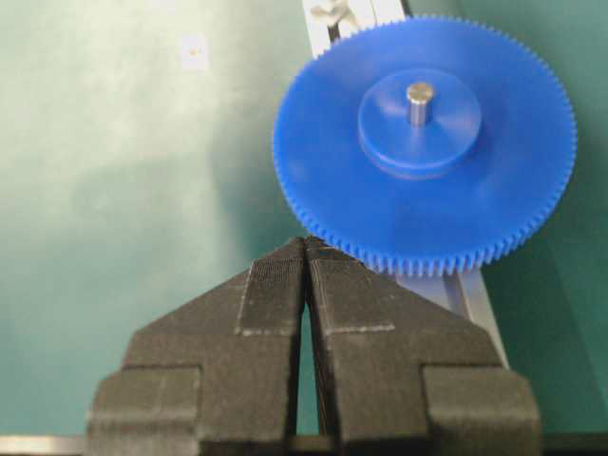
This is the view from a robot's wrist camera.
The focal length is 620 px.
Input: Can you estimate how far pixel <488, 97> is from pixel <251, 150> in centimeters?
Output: ~14.1 centimetres
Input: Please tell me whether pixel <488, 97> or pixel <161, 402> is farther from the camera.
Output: Pixel <488, 97>
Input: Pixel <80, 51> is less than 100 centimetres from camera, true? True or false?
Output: True
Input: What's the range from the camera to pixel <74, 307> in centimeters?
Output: ~34.5 centimetres
